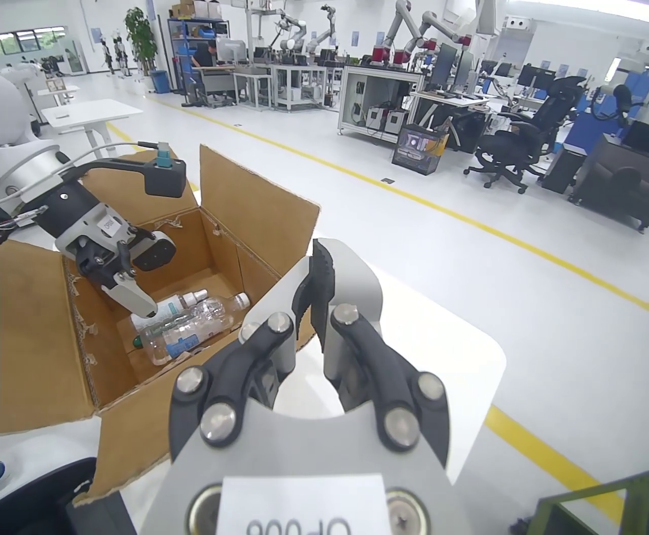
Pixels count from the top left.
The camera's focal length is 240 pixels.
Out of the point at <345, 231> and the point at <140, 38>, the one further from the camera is the point at <140, 38>.
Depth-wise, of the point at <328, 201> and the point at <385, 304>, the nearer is the point at <385, 304>.
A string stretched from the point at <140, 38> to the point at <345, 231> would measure 5.97m.
